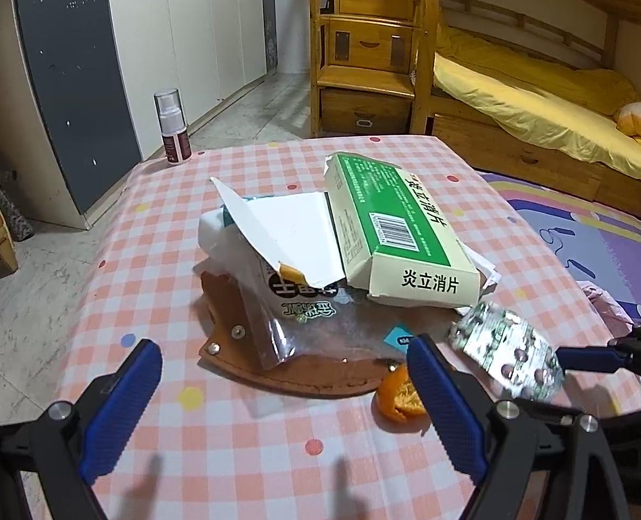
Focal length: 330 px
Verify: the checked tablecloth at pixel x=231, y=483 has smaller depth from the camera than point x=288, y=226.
yep
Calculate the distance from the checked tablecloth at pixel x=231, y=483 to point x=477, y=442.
about 13.1 cm
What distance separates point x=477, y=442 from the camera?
about 6.4 cm
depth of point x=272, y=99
about 187.8 cm
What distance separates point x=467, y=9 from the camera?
about 177.7 cm
